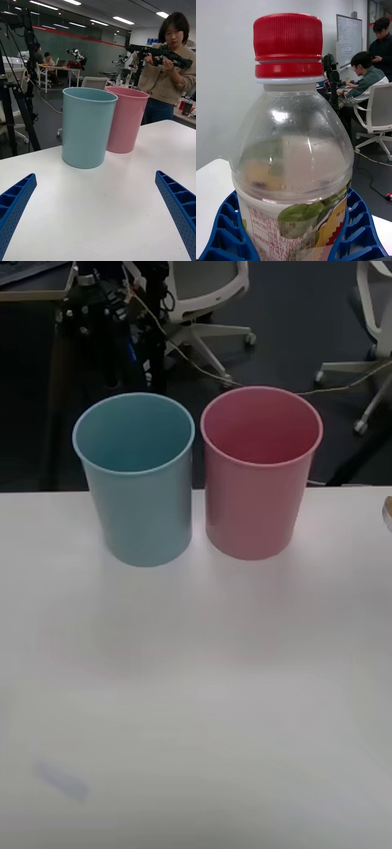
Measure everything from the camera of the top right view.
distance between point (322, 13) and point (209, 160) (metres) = 3.15
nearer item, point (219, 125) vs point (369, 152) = point (219, 125)
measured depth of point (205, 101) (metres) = 1.42
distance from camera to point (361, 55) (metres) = 1.88
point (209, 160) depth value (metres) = 1.52
